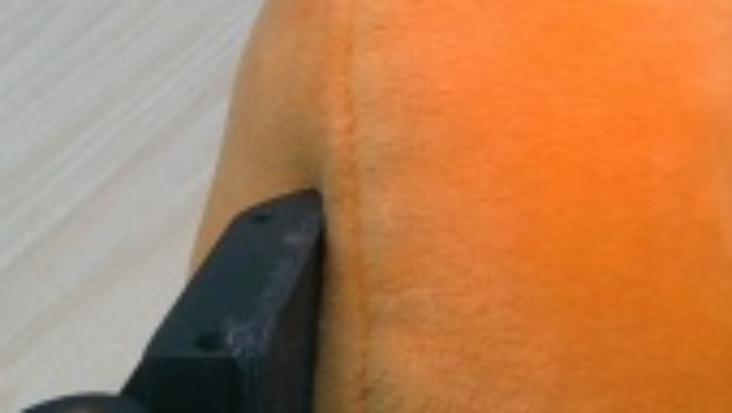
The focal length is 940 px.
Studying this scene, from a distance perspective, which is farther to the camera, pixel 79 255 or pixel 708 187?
pixel 79 255

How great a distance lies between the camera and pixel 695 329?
0.241ft

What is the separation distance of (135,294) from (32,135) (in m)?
0.08

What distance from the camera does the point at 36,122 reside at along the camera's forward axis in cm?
29.3

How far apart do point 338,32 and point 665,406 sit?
0.05 meters

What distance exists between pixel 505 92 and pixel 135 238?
17.9 cm

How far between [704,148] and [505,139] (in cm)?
1.8

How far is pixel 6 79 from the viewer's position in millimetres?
314

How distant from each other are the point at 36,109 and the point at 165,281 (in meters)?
0.10

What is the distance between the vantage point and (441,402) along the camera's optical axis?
71 mm

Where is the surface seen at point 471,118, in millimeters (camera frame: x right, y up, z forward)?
(9, 8, 82)

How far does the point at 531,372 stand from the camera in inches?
2.84

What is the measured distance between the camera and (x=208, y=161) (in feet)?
0.87

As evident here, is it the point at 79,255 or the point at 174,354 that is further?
the point at 79,255

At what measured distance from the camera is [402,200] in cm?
7.9

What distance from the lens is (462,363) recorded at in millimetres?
73

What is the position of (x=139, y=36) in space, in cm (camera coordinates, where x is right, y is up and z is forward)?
(-7.3, 5.6, 31.9)

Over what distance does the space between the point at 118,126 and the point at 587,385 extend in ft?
0.77

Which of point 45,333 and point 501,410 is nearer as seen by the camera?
point 501,410

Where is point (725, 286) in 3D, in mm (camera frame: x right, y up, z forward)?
(30, -7, 75)

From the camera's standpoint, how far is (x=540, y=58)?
8.4 cm
